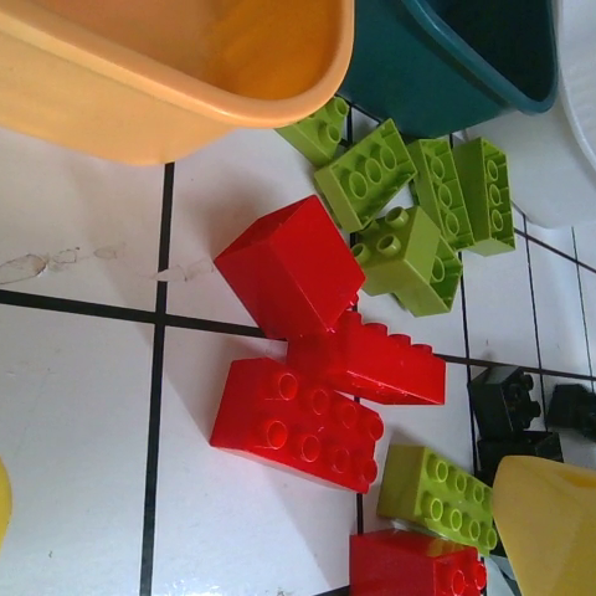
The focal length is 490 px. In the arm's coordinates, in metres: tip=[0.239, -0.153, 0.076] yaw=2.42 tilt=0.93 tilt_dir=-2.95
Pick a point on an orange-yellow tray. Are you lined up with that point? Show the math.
Orange-yellow tray: pixel (158, 112)
Where the gripper would land if it went straight down: (102, 456)
Error right in the picture ≈ -0.015 m (measured parallel to the ground, though from here the point appears right of the landing spot)
Error up in the picture ≈ 0.082 m
Picture right, in the arm's axes = (cos(yaw), sin(yaw)) = (cos(2.42), sin(2.42)) = (-0.751, 0.661)
Picture up, in the arm's axes = (-sin(yaw), cos(yaw)) = (-0.661, -0.751)
Move = error right × picture right + error up × picture up = -0.015 × (-0.751, 0.661) + 0.082 × (-0.661, -0.751) = (-0.043, -0.071) m
Goal = tip + move = (0.239, -0.153) + (-0.043, -0.071) = (0.196, -0.224) m
Distance to move = √((-0.043)² + (-0.071)²) = 0.083 m
Lined up (within 0.02 m)? 0.083 ≥ 0.02, so no
